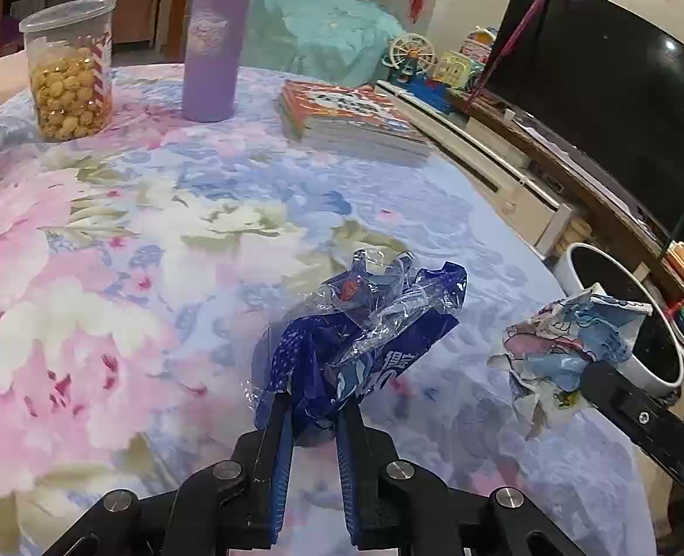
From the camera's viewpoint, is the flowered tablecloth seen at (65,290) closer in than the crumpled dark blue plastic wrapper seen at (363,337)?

Nope.

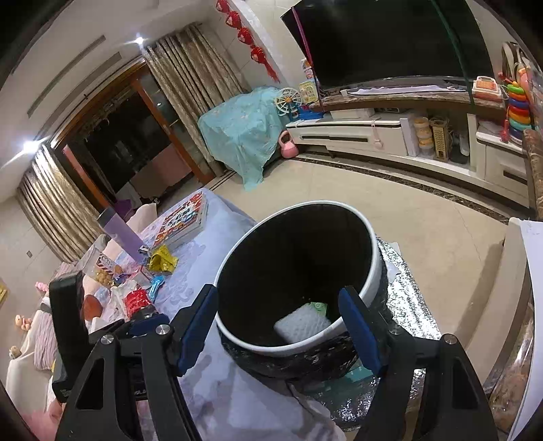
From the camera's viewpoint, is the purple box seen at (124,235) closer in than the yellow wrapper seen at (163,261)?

Nope.

